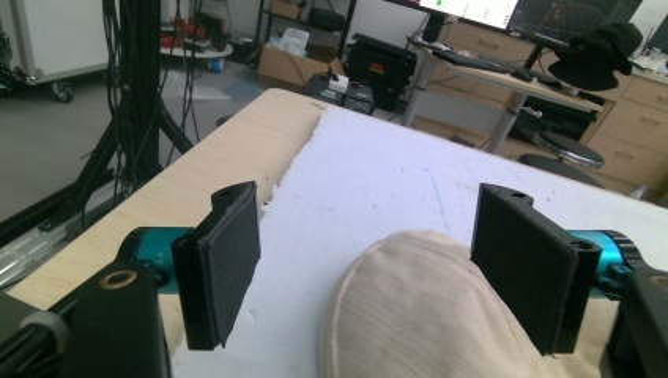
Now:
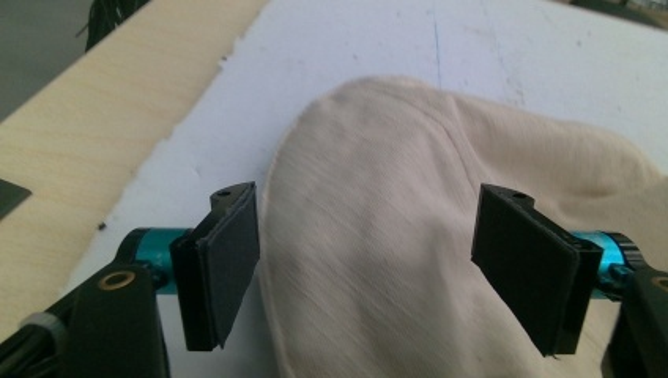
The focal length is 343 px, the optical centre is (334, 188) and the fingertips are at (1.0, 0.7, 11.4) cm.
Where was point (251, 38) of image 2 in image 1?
[286, 186]
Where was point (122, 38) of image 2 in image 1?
[168, 178]
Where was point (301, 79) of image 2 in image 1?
[333, 225]
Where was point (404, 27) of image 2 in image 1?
[409, 181]
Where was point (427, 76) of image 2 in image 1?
[437, 225]
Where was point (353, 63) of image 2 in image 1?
[374, 212]
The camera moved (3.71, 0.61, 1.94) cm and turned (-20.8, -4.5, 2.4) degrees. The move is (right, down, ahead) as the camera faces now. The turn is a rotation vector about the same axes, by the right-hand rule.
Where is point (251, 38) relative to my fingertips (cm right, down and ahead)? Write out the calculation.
Match in image 1: (286, 186)
Lens distortion: small
With the camera's turn undone = (286, 186) rotated by (20.8, 4.5, -2.4) degrees = (308, 58)
Parallax in x = 308 - 251 = 57 px
Pixels from centre = 308 - 334 = -26 px
Depth = (focal length * move right - pixels from centre * move ahead) / parallax = (343 * 3.71 - (-26) * 1.94) / 57 = (1272.53 - (-50.44)) / 57 = 1322.97 / 57 = 23.2 cm
Right of the camera = (x - centre x) * depth / focal length = (251 - 334) * 23.2 / 343 = -5.6 cm
Down from the camera = (y - centre y) * depth / focal length = (38 - 188) * 23.2 / 343 = -10.1 cm
From the fingertips = (right, down, depth) - fingertips = (-5.6, -10.1, 23.2) - (1.0, 0.7, 11.4) = (-6.6, -10.8, 11.8) cm
Between the fingers? no
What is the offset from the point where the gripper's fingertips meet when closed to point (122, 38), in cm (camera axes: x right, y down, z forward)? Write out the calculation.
Match in image 1: (168, 178)
Lens distortion: small
With the camera's turn undone = (168, 178) rotated by (20.8, 4.5, -2.4) degrees = (186, 56)
Parallax in x = 186 - 122 = 64 px
Pixels from centre = 186 - 334 = -148 px
Depth = (focal length * move right - pixels from centre * move ahead) / parallax = (343 * 3.71 - (-148) * 1.94) / 64 = (1272.53 - (-287.12)) / 64 = 1559.65 / 64 = 24.4 cm
Right of the camera ≈ -15.3 cm
Down from the camera ≈ -10.8 cm
From the fingertips = (right, down, depth) - fingertips = (-15.3, -10.8, 24.4) - (1.0, 0.7, 11.4) = (-16.3, -11.5, 13.0) cm
Between the fingers? no
